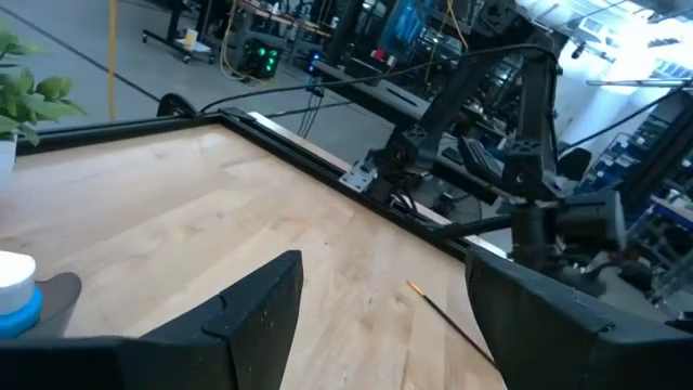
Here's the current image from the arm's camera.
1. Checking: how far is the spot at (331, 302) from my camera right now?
41.5 cm.
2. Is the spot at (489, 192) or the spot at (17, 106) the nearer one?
Should be the spot at (17, 106).
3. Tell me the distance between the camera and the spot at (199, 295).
Close to 33.9 cm.
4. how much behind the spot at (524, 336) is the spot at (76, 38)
Looks like 309.6 cm.
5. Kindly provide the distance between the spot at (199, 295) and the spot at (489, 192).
approx 92.2 cm
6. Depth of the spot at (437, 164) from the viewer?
It's roughly 109.1 cm from the lens.
